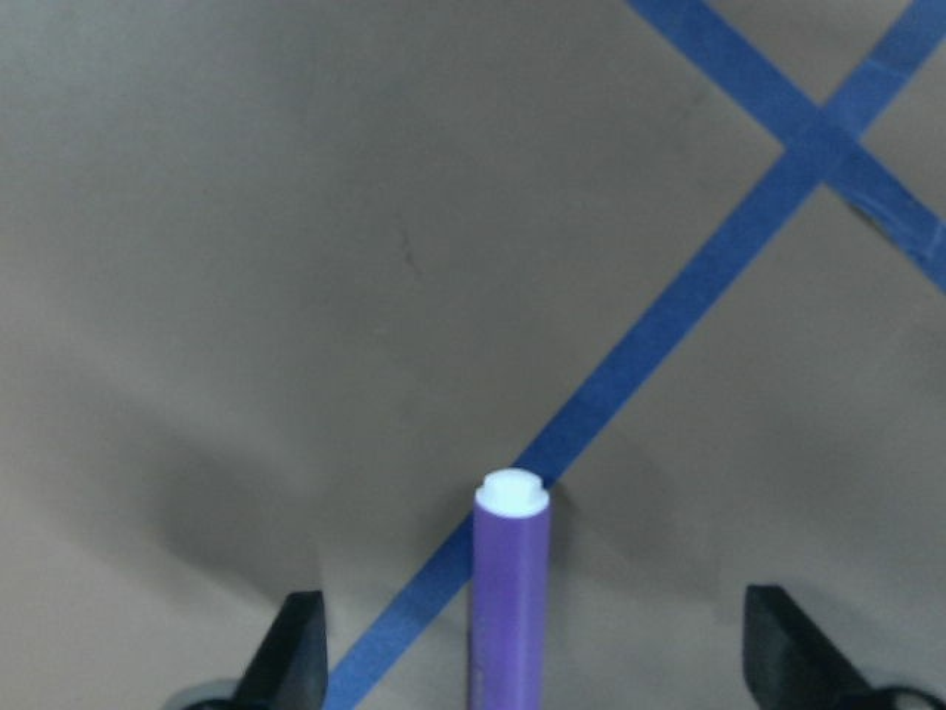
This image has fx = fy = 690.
end effector aim correction toward the purple pen at pixel column 513, row 593:
0.00 metres left; 0.01 metres up
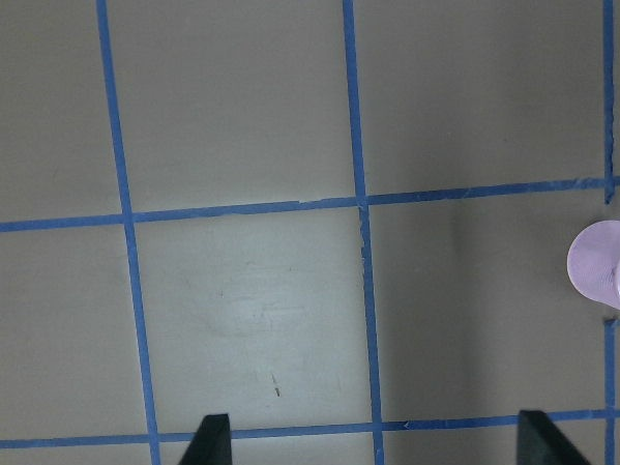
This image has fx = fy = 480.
end effector aim correction toward the cup at pixel column 597, row 272:
0.22 metres right; 0.01 metres up
